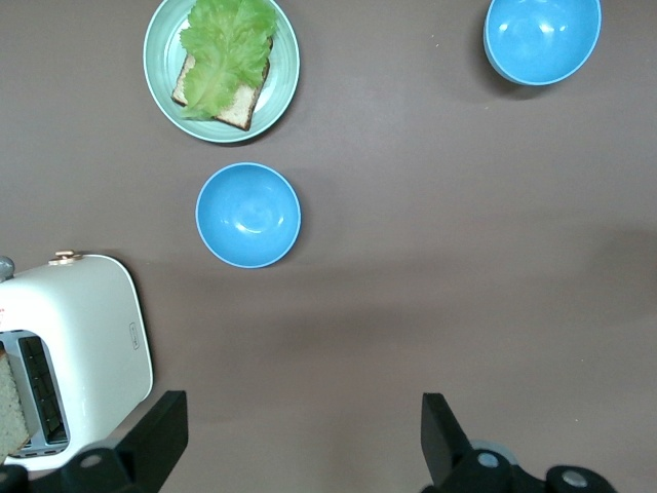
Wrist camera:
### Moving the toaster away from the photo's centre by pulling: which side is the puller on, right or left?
left

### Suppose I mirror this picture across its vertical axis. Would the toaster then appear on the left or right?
right

